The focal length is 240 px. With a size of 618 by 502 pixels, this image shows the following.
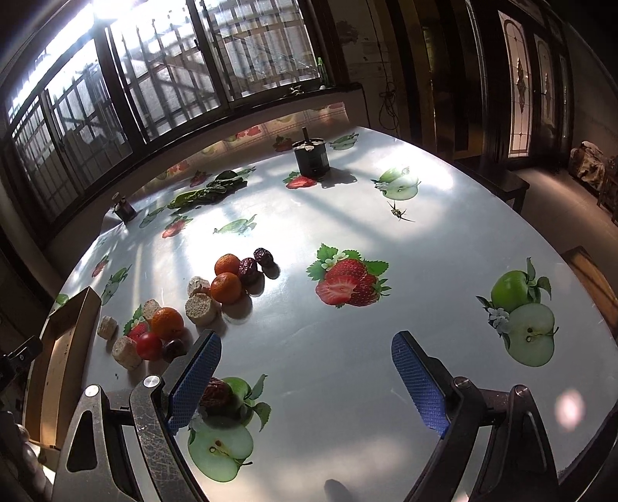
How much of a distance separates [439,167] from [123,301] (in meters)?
0.52

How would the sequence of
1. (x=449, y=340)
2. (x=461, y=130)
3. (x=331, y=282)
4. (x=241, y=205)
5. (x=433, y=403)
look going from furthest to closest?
1. (x=461, y=130)
2. (x=241, y=205)
3. (x=331, y=282)
4. (x=449, y=340)
5. (x=433, y=403)

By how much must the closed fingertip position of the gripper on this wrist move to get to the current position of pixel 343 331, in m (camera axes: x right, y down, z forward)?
(0.030, 0.016, 0.057)

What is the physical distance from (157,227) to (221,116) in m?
1.03

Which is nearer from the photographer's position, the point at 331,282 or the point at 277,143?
the point at 331,282

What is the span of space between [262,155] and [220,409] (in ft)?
2.03

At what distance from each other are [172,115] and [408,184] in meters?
1.47

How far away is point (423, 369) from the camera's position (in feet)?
0.25

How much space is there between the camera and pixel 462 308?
16.6cm

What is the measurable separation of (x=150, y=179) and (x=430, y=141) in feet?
5.38

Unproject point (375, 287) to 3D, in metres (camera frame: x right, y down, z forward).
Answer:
(0.064, 0.019, 0.209)

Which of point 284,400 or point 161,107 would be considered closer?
point 284,400

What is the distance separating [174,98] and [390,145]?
4.508 ft

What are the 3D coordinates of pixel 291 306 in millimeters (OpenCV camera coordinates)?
(-13, 37, 218)

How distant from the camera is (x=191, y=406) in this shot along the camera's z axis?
72 mm

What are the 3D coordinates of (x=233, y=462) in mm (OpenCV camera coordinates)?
(-53, 145, 124)

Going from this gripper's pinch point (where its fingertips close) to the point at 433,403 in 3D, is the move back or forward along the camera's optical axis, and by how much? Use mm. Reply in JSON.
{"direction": "back", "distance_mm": 63}

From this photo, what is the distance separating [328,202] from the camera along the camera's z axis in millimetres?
334

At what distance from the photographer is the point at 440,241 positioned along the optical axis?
0.23m

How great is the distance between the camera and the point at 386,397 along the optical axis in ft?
0.45

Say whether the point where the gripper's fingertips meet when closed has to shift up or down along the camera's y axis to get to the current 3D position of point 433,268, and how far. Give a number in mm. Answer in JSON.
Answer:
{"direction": "up", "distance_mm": 35}

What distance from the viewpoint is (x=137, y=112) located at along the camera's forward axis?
0.96 metres

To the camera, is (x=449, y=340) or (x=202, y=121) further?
(x=202, y=121)

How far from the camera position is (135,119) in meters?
0.98

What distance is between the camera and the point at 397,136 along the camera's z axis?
1.27 metres

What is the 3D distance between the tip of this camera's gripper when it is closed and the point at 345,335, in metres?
0.07

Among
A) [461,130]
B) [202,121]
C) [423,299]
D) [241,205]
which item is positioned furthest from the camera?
[202,121]
